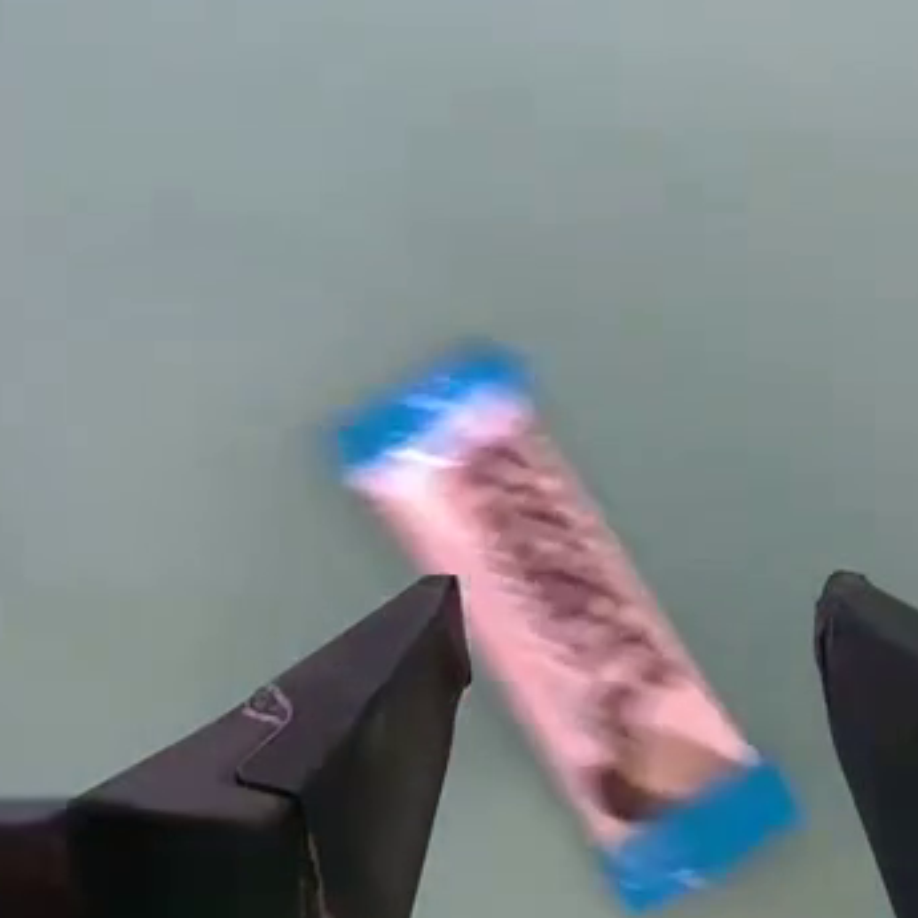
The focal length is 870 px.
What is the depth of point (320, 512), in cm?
15.7
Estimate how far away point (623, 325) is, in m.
0.155
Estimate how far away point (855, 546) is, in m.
0.151
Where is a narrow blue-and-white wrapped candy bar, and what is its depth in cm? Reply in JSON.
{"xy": [557, 618], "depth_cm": 14.9}
